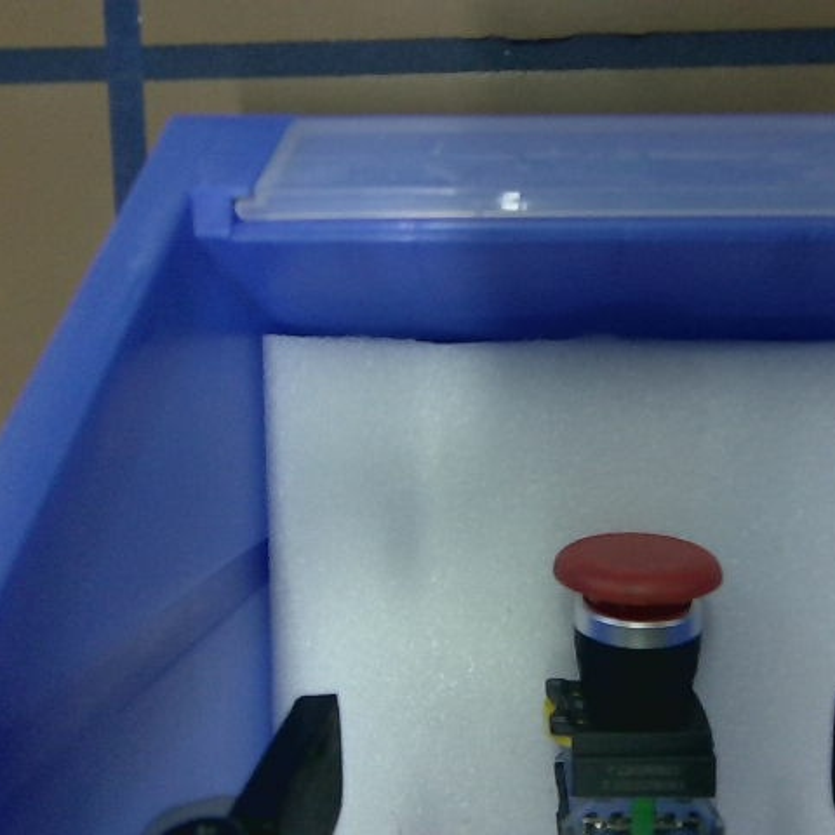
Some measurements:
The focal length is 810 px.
finger alignment to the red-capped button at column 621, row 569 (meters; count right and up as positive): 0.007, 0.022
the red-capped button at column 621, row 569 along-axis offset from the gripper tips (meters): 0.021
